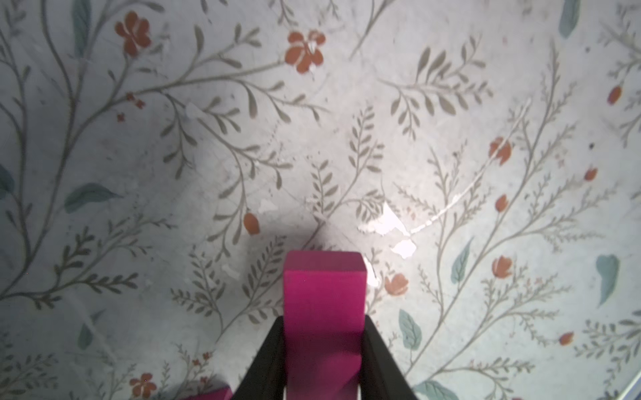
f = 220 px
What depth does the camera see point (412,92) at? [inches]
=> 4.2
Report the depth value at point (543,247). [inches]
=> 4.7
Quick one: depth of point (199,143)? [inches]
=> 4.2
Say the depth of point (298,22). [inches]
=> 4.0
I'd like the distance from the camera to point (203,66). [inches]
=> 4.0
